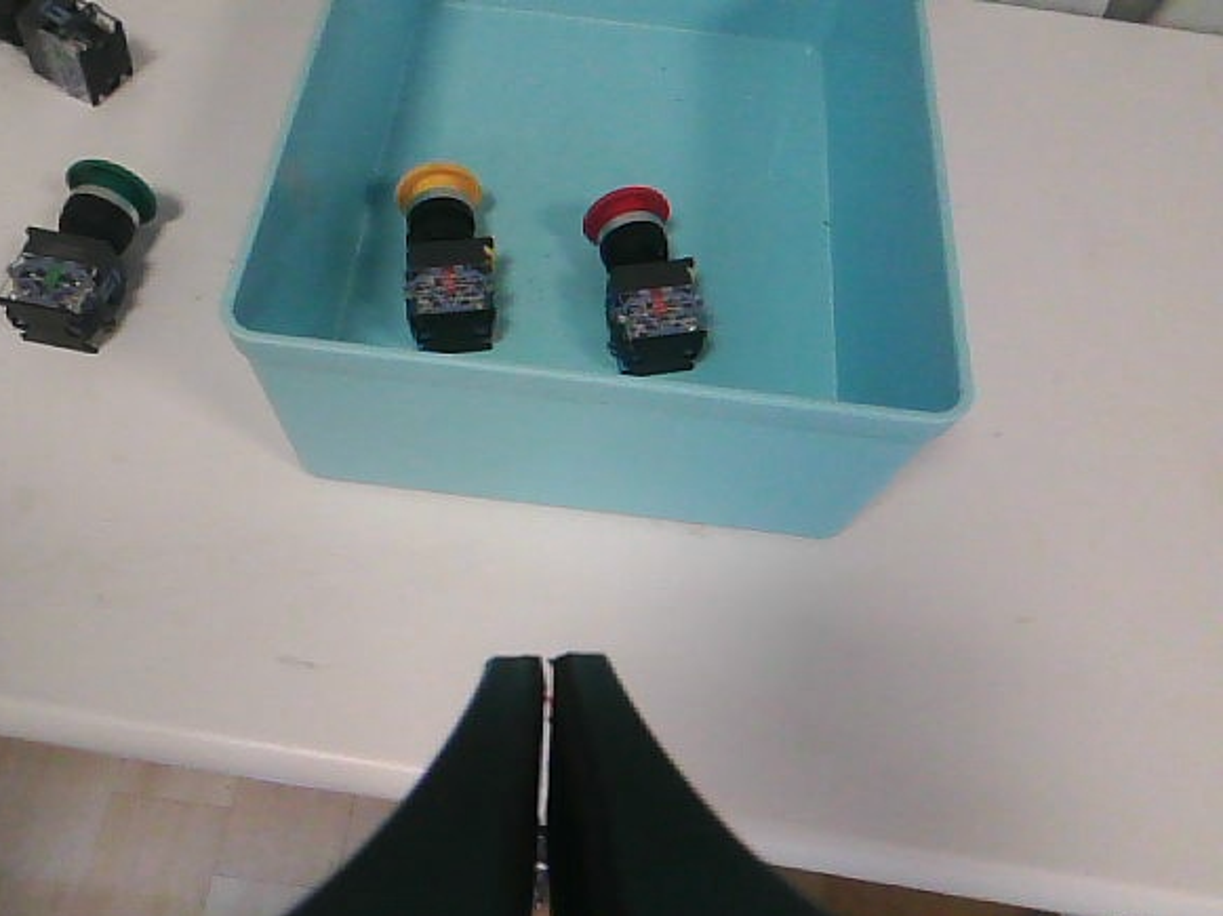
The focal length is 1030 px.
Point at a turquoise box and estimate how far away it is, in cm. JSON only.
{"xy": [782, 116], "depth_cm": 52.3}
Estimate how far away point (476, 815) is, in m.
0.08
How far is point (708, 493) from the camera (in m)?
0.38
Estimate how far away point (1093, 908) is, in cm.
35.9
